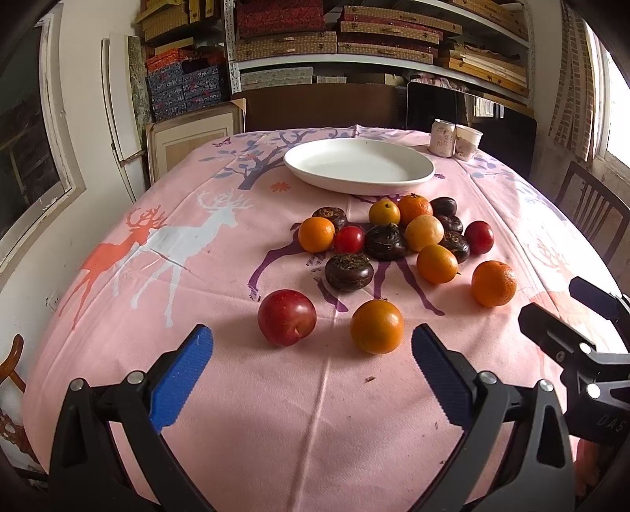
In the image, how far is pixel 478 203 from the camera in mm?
326

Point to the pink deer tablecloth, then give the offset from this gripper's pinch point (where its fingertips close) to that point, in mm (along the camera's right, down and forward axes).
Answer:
(177,299), offset (-128, 4, 74)

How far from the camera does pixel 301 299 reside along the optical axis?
164mm

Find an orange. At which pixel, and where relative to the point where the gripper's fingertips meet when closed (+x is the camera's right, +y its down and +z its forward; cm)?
(377, 326), offset (4.2, 0.8, 1.7)

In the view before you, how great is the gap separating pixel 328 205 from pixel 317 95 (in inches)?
42.36

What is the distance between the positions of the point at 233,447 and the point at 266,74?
1.453 m

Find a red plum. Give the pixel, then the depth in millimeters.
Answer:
[286, 317], 153 millimeters

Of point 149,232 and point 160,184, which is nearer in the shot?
point 149,232

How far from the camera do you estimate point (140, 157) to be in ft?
3.740

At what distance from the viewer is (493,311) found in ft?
0.573

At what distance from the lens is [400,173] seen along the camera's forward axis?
0.392 metres

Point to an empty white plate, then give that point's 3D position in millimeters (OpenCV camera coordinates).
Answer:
[358,166], at (86, -171, 413)

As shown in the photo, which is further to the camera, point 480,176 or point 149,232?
point 480,176

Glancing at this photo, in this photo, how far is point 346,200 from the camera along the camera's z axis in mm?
328

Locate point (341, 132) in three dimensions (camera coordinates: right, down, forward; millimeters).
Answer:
(83, -350, 602)

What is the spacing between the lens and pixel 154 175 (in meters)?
1.191

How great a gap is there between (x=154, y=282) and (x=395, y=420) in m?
0.253

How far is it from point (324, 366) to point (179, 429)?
0.114 m

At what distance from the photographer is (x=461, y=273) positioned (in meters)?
0.216

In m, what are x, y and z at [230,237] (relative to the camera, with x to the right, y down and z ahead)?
(-0.096, -0.026, 0.275)

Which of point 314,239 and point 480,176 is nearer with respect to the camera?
point 314,239
